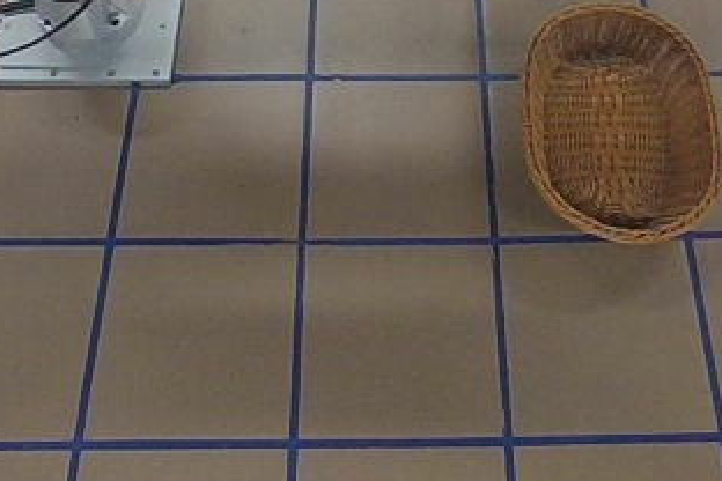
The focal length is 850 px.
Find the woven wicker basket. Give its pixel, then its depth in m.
(621, 100), 1.141 m
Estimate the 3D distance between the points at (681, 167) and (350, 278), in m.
0.440
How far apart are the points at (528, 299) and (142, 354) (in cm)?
46.3
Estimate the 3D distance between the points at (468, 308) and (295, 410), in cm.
23.5
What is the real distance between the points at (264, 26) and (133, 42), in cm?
18.6
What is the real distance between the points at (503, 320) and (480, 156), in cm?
21.9
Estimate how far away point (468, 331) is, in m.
1.006
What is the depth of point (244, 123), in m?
1.151
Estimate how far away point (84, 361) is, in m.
0.993
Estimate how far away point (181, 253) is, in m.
1.059
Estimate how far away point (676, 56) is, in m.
1.130
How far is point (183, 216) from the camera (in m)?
1.083
